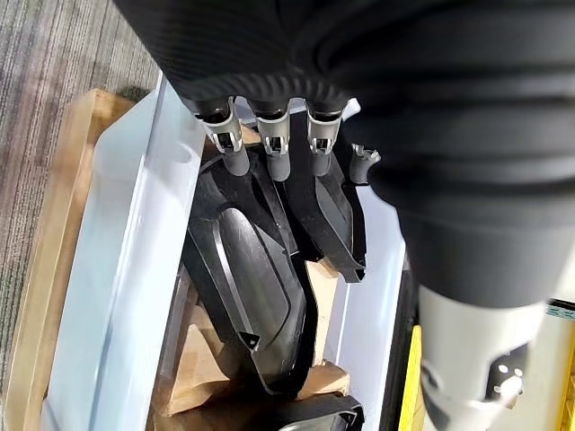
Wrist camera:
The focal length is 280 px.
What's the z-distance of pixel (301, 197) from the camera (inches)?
12.2in
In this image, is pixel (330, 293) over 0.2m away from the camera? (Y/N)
Y
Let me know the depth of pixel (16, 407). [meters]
0.399m
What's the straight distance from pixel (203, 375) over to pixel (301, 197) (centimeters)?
22.6cm
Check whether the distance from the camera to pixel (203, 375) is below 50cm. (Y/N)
Y
